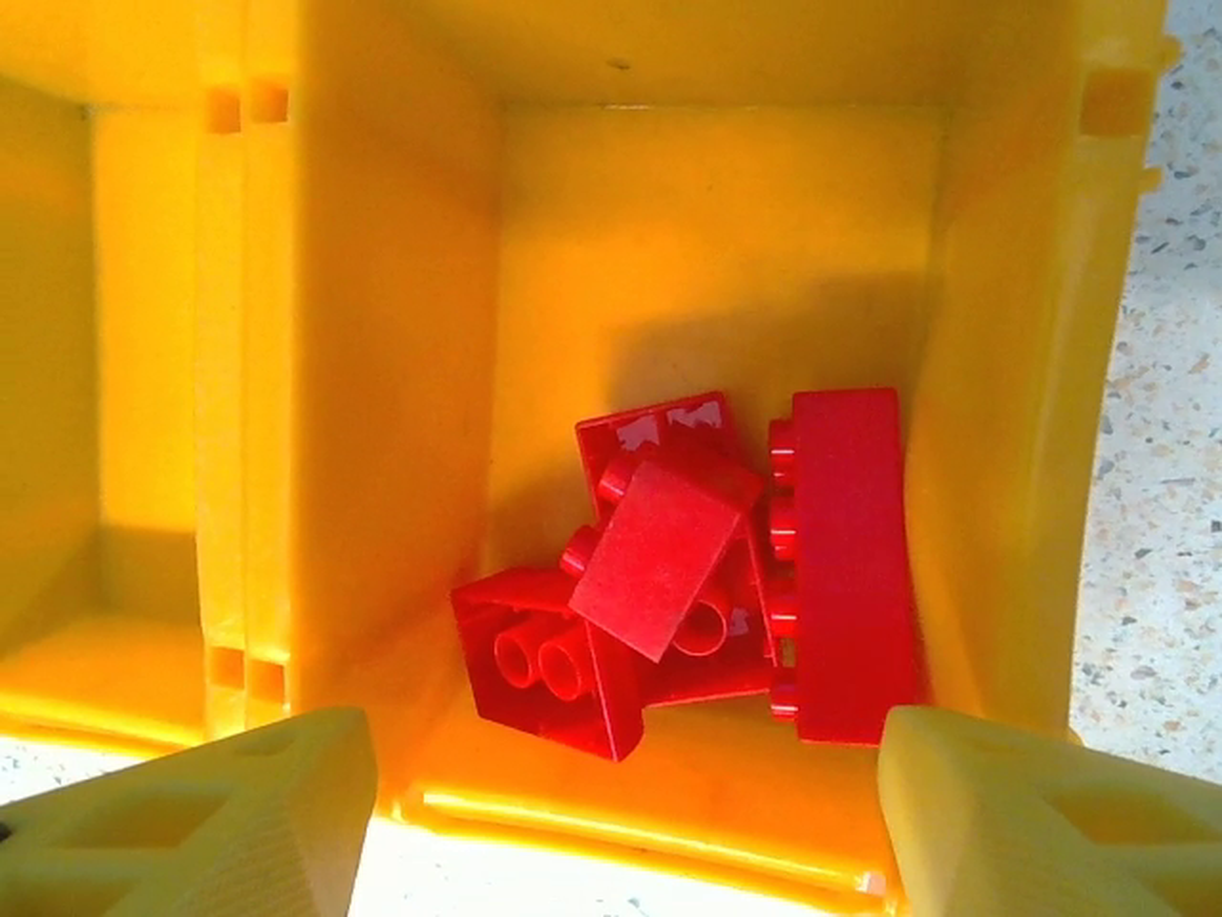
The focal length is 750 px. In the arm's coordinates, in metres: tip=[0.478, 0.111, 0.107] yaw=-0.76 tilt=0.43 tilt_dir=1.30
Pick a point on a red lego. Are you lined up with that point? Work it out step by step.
Red lego: at (846, 612)
Where the gripper would land: (666, 654)
Error right in the image ≈ 0.030 m
Error up in the image ≈ 0.005 m
Image right, in the arm's axes = (cos(yaw), sin(yaw)) = (cos(-0.76), sin(-0.76)) = (0.725, -0.689)
Image up, in the arm's axes = (-sin(yaw), cos(yaw)) = (0.689, 0.725)
Move = error right * image right + error up * image up = 0.030 * (0.725, -0.689) + 0.005 * (0.689, 0.725) = (0.025, -0.017) m
New position = tip + move = (0.478, 0.111) + (0.025, -0.017) = (0.503, 0.094) m
Length of the move = sqrt(0.025^2 + (-0.017)^2) = 0.030 m
Lined up (within 0.02 m)? 0.030 >= 0.02, so no
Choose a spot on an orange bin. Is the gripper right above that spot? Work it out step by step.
Orange bin: at (333, 253)
Where the gripper would land: (666, 654)
Error right in the image ≈ -0.050 m
Error up in the image ≈ 0.066 m
Image right, in the arm's axes = (cos(yaw), sin(yaw)) = (cos(-0.76), sin(-0.76)) = (0.725, -0.689)
Image up, in the arm's axes = (-sin(yaw), cos(yaw)) = (0.689, 0.725)
Move = error right * image right + error up * image up = -0.050 * (0.725, -0.689) + 0.066 * (0.689, 0.725) = (0.009, 0.082) m
New position = tip + move = (0.478, 0.111) + (0.009, 0.082) = (0.487, 0.193) m
Length of the move = sqrt(0.009^2 + 0.082^2) = 0.082 m
Lined up (within 0.02 m)? 0.082 >= 0.02, so no
